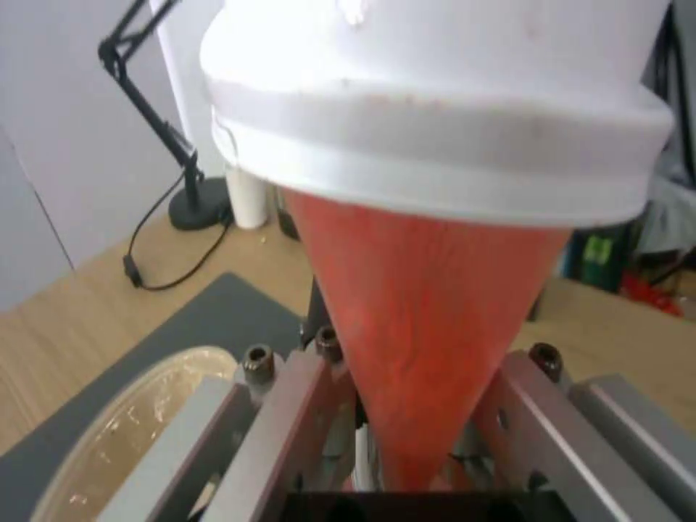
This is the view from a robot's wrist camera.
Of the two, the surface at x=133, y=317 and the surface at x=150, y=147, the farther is the surface at x=150, y=147.
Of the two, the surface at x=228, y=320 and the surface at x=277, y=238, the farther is the surface at x=277, y=238.
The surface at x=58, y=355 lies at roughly 50.6 centimetres from the camera.
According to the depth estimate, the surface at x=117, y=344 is 51.2 centimetres from the camera.
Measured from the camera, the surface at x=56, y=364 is 49.5 centimetres away.
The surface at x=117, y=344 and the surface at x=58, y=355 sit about 8.4 centimetres from each other.
